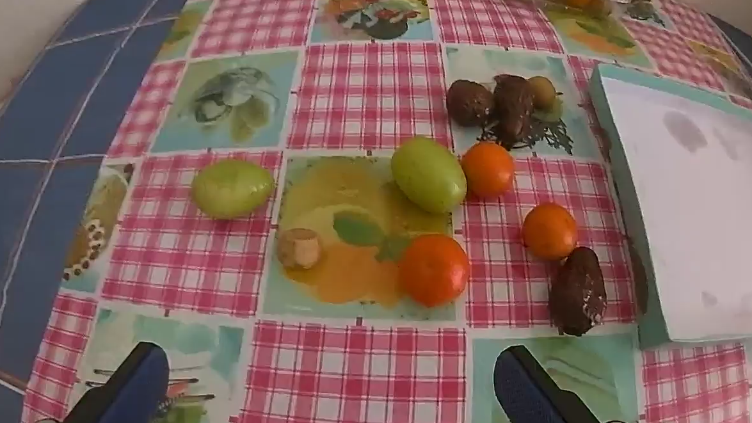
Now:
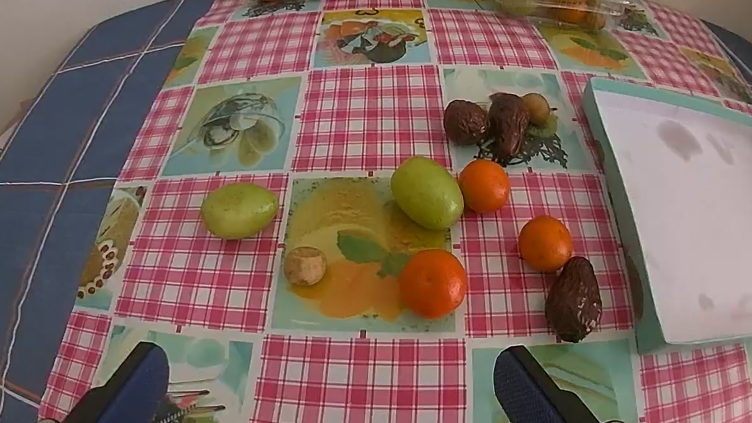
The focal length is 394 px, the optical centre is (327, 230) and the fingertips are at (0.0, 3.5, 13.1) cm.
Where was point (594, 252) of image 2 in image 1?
[598, 242]
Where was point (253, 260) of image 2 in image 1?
[244, 241]
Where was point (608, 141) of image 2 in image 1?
[615, 129]
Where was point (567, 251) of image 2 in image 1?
[572, 241]
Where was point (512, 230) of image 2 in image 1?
[516, 216]
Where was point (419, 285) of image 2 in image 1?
[420, 271]
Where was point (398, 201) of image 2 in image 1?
[398, 183]
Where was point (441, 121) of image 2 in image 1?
[444, 100]
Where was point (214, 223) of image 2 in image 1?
[205, 201]
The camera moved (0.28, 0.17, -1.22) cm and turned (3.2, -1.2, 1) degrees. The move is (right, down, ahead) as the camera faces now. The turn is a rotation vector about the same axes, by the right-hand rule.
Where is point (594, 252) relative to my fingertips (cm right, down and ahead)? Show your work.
In image 1: (598, 242)
Lens distortion: too large to triangulate
Depth by eye ≈ 23.0 cm
Right of the camera ≈ 18.7 cm
Down from the camera ≈ 1.6 cm
From the fingertips = (right, down, depth) − fingertips = (18.7, 1.6, 23.0) − (0.0, 3.5, 13.1) = (18.7, -1.9, 9.9) cm
Between the fingers? no
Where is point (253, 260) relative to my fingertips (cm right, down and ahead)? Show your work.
In image 1: (244, 241)
Lens distortion: small
Without the rotation = (244, 241) rotated by (-3.2, 1.2, -1) degrees = (253, 264)
Disparity in y = 264 − 260 = 4 px, too small to triangulate
Depth by eye ≈ 26.9 cm
Right of the camera ≈ -5.2 cm
Down from the camera ≈ 2.1 cm
From the fingertips = (right, down, depth) − fingertips = (-5.2, 2.1, 26.9) − (0.0, 3.5, 13.1) = (-5.2, -1.4, 13.8) cm
Between the fingers? no
